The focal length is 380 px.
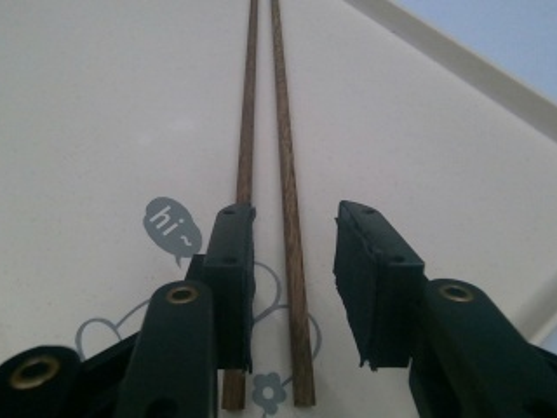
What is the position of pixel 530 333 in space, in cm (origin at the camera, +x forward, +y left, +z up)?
(13.4, -8.7, -4.3)

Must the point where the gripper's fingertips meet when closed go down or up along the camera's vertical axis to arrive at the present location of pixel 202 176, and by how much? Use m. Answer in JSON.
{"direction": "up", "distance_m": 0.021}

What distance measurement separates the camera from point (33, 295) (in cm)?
13.6

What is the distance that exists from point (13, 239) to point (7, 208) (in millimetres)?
17

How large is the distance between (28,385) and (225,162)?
0.13 m

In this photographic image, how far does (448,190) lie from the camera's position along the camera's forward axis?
170 millimetres

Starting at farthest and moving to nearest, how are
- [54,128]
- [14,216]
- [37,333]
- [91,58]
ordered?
[91,58] > [54,128] > [14,216] > [37,333]

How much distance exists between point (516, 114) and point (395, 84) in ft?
0.20

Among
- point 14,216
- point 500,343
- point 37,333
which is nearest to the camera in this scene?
point 500,343

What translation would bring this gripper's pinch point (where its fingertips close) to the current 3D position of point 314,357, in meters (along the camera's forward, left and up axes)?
(0.018, -0.008, -0.045)

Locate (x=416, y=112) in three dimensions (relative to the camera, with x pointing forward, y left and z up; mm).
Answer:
(196, -71, 49)

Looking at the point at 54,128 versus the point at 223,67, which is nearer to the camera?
the point at 54,128

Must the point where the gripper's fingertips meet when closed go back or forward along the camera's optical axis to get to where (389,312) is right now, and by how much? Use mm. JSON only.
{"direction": "back", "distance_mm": 38}

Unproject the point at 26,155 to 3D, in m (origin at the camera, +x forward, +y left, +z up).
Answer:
(0.169, 0.116, 0.025)

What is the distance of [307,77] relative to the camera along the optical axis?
20.7cm

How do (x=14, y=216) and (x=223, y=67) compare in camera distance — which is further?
(x=223, y=67)

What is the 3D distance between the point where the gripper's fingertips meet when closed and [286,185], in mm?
56

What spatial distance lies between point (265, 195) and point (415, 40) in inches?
5.46

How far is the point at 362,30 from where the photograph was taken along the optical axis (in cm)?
23.2

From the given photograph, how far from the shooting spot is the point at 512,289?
0.483 feet

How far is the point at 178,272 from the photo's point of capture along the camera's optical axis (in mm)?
143

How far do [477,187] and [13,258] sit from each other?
0.20 metres

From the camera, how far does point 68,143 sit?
0.571 feet

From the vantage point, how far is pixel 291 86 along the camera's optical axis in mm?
203

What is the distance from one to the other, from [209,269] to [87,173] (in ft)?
0.40

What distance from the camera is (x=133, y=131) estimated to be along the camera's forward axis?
18.0 cm

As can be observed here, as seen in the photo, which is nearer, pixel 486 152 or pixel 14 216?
pixel 14 216
